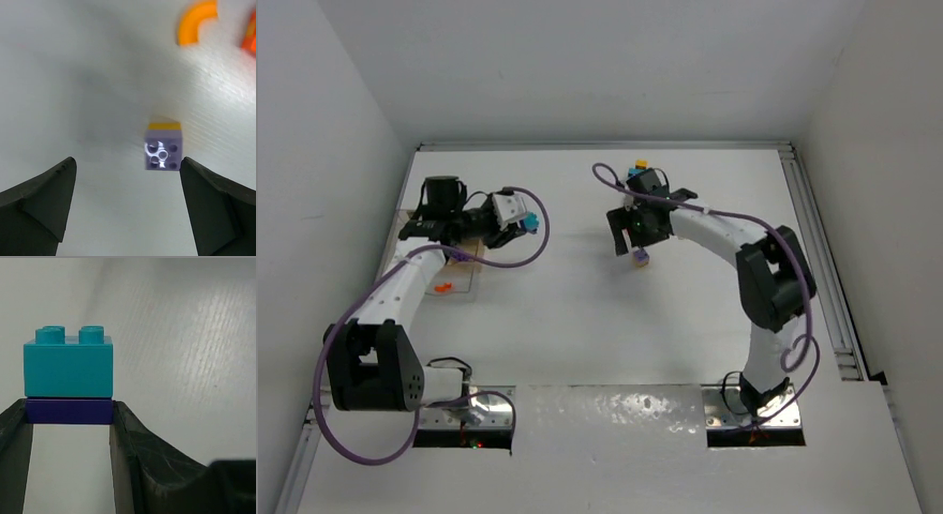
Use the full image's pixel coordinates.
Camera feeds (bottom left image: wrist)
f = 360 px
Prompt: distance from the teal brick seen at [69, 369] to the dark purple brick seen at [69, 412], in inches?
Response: Just about 0.6 inches.

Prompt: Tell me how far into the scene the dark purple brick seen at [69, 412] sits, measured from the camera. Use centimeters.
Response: 12.7 centimeters or so.

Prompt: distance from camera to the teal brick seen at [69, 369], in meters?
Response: Its depth is about 0.123 meters.

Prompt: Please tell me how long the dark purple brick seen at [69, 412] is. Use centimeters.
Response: It's about 3.1 centimeters long.

